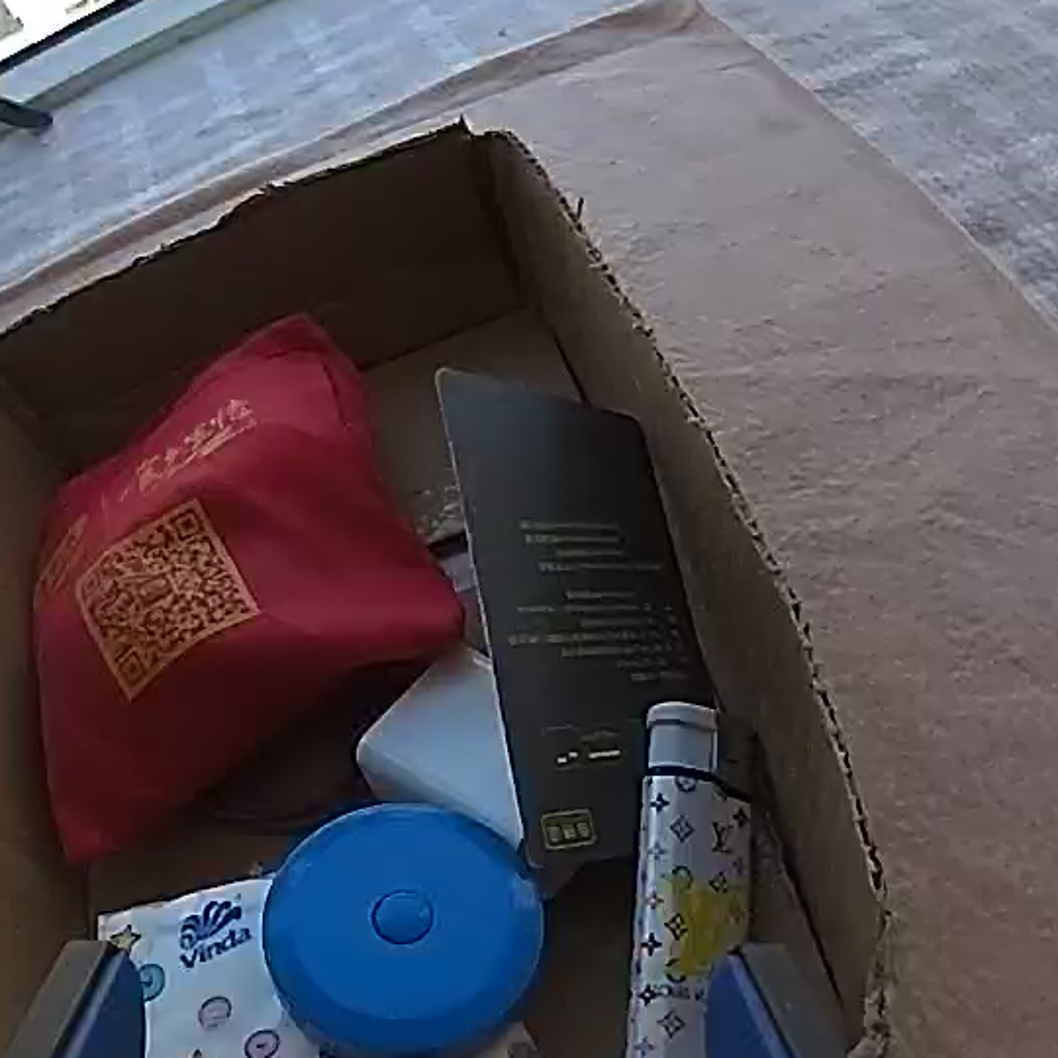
how long is the thing, the black card located at (582,598)
Use a full sentence.
Tip to tip, the black card located at (582,598) measures about 9.5 cm.
Distance of the cardboard box located at (439,253) relative to the black card located at (582,598)? Use a full sentence.
Going straight from the black card located at (582,598) to the cardboard box located at (439,253) covers 14.4 cm.
What's the distance from my viewpoint to the cardboard box located at (439,253)? Use a full sentence.
From the viewpoint of this photo, the cardboard box located at (439,253) is 33.2 cm away.
How far is the black card located at (582,598) from me, looking through this camera? Use a full sentence.
The black card located at (582,598) lies at roughly 23.5 cm from the camera.
